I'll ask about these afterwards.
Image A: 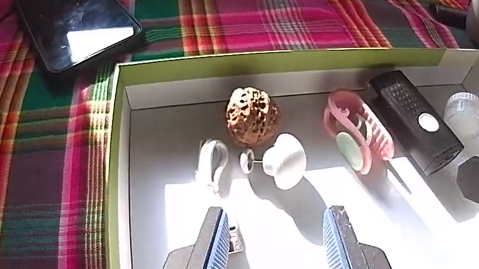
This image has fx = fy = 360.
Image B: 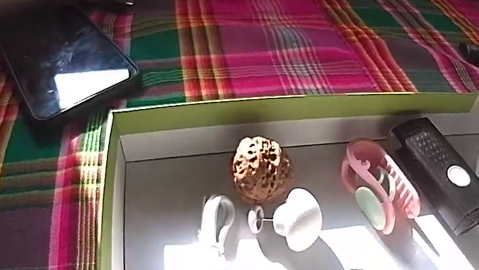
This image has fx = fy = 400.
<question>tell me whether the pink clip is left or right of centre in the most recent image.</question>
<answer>Right.</answer>
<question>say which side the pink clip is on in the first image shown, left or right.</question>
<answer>Right.</answer>
